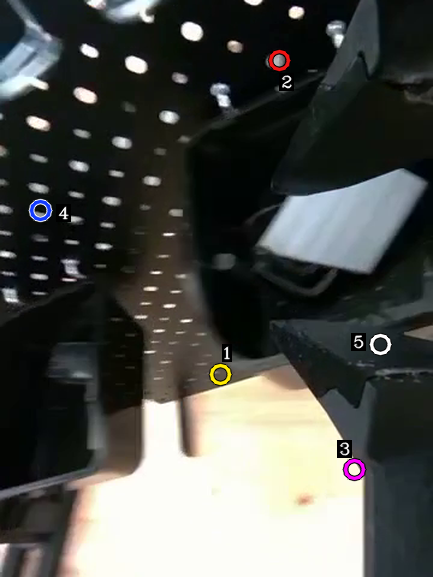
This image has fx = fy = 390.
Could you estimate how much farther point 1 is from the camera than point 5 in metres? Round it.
~0.34 metres
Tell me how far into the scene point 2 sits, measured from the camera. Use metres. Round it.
~0.17 metres
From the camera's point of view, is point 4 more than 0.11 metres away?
yes
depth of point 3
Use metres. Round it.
~0.35 metres
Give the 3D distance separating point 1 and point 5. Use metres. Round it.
~0.35 metres
